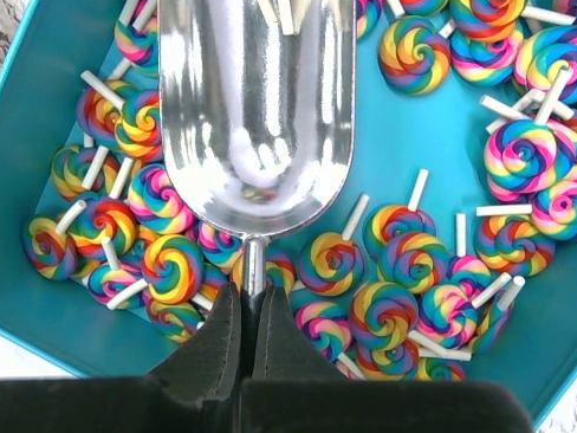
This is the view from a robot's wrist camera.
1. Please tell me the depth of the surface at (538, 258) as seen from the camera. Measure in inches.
6.8 in
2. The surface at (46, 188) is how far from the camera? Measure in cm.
18.1 cm
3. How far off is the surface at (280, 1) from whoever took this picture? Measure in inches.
4.6 in
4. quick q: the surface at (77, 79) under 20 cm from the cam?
Yes
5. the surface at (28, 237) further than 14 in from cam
No
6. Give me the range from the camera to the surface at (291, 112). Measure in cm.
12.5 cm
